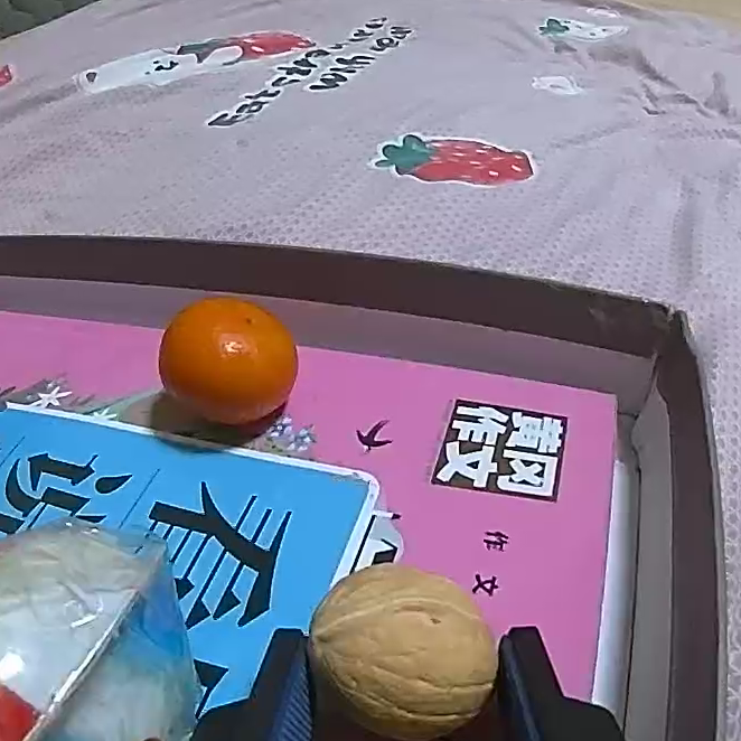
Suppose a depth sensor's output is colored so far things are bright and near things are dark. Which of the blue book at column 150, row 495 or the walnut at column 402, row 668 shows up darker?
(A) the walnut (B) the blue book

A

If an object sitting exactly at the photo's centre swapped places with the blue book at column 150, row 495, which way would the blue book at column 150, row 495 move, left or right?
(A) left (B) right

B

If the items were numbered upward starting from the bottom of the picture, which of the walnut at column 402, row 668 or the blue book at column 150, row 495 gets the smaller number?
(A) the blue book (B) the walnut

B

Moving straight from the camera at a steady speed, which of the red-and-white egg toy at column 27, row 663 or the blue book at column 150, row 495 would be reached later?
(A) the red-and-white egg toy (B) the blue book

B

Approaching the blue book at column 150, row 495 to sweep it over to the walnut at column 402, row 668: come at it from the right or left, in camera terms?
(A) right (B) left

B

